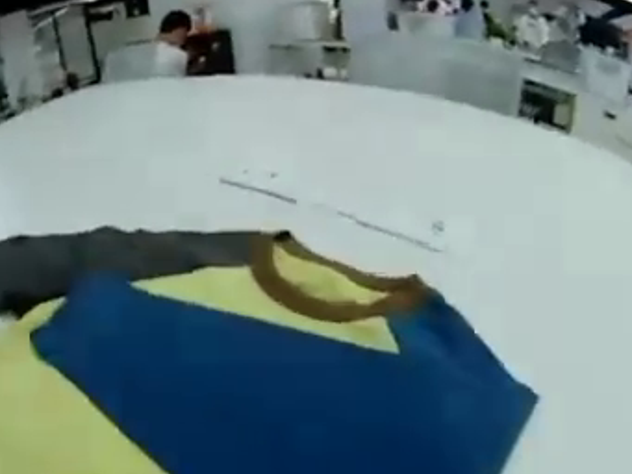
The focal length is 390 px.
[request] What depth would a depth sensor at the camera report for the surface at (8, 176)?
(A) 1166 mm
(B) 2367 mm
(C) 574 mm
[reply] (C) 574 mm
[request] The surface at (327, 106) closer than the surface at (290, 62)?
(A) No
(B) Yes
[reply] (B) Yes
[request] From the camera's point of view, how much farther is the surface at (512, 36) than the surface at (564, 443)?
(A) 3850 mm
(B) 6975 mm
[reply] (A) 3850 mm
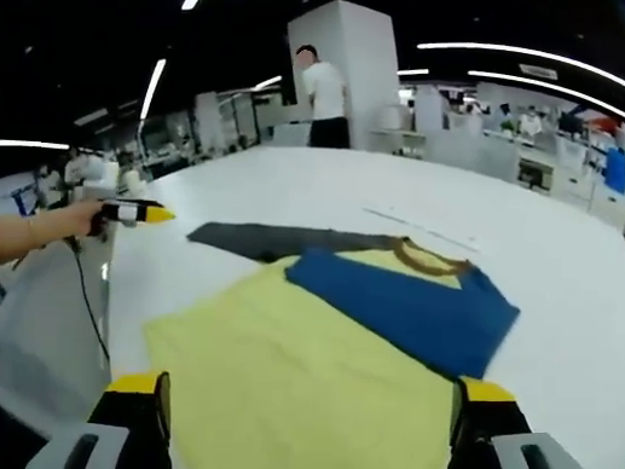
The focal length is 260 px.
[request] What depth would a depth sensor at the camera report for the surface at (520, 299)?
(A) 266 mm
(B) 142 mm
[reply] (A) 266 mm
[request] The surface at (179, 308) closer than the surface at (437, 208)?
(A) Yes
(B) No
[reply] (A) Yes
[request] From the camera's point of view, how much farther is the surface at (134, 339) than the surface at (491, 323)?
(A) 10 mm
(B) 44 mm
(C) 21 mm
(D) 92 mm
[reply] (B) 44 mm
